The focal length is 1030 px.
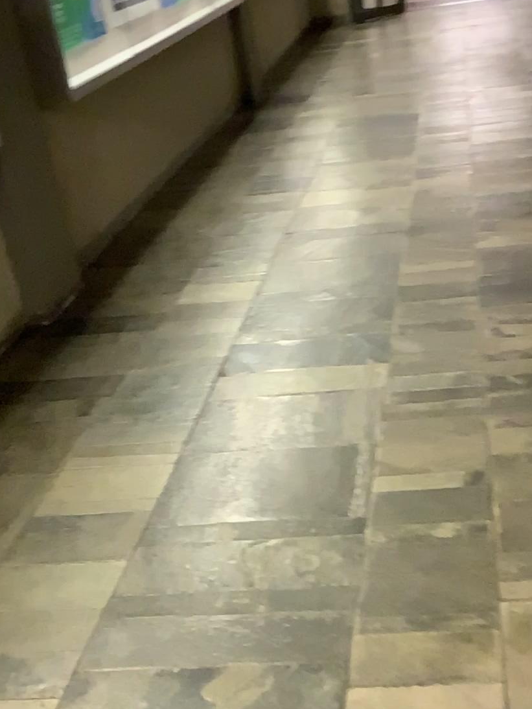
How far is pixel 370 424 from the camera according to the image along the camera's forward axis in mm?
2949

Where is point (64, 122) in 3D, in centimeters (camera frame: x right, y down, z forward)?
(-87, -100, 456)

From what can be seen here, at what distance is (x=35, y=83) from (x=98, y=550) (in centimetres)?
226

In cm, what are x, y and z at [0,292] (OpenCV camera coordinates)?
(-99, -23, 393)

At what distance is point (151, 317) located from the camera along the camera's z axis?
4.06 m

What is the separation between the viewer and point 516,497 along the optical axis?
248 cm

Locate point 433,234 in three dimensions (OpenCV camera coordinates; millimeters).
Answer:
(726, -519, 4430)

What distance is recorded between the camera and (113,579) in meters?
2.45

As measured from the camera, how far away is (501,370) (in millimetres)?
3128

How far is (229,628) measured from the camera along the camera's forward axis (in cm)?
220

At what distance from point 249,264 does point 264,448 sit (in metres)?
1.68

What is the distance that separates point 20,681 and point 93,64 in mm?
3244

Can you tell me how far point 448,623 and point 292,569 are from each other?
417mm

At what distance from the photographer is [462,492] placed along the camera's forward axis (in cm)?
254

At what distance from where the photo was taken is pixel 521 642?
2.00 metres

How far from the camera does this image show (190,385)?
11.2ft
